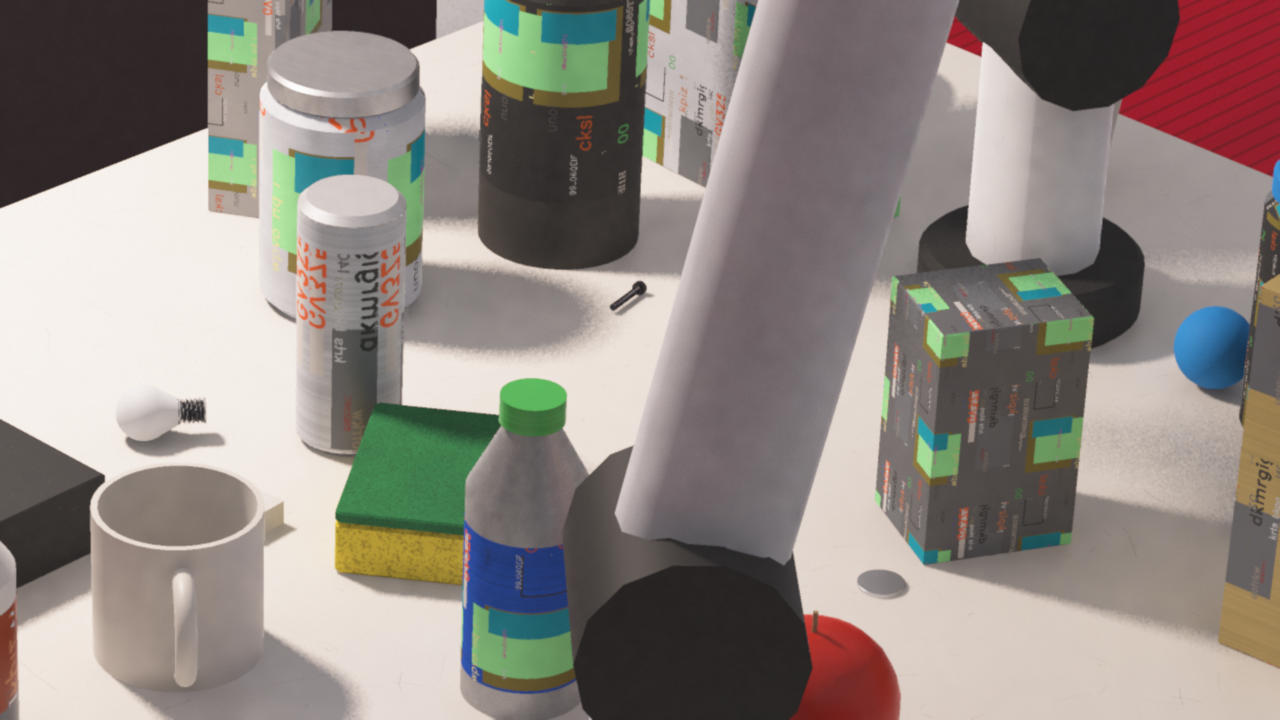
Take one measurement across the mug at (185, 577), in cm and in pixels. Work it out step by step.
Real size ≈ 7.8 cm
Edges: (91, 577), (263, 577)
Size in pixels = 263 − 91 = 172 px
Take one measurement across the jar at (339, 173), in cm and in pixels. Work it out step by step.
Real size ≈ 8.5 cm
Edges: (259, 173), (423, 175)
Size in pixels = √((423 − 259)² + (175 − 173)²) = 164 px
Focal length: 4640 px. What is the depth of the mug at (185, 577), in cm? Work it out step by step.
Depth = focal length × real size ÷ size in pixels = 4640 × 7.8 ÷ 172 = 210.4 cm
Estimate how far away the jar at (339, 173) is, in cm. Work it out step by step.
Depth = focal length × real size ÷ size in pixels = 4640 × 8.5 ÷ 164 = 240.5 cm
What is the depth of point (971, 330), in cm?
218.0
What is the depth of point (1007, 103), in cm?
239.0
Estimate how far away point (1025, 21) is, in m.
2.33
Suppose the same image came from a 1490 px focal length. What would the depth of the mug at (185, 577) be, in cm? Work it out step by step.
Depth = focal length × real size ÷ size in pixels = 1490 × 7.8 ÷ 172 = 67.6 cm
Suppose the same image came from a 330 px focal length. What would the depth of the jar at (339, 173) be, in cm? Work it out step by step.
Depth = focal length × real size ÷ size in pixels = 330 × 8.5 ÷ 164 = 17.1 cm
